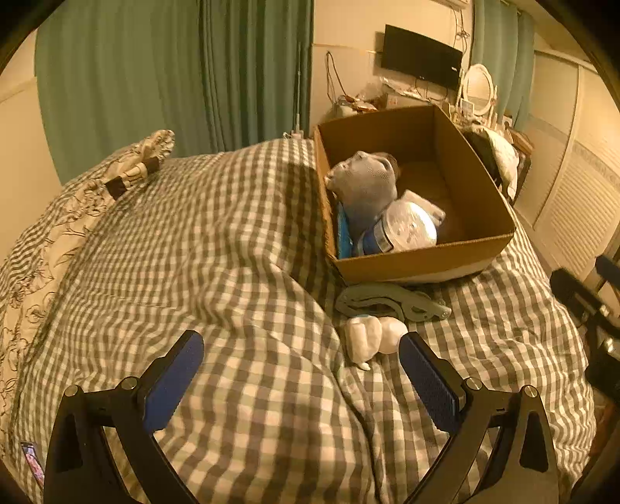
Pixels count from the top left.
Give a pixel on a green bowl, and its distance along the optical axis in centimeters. I can't tell, because I don't see any green bowl.
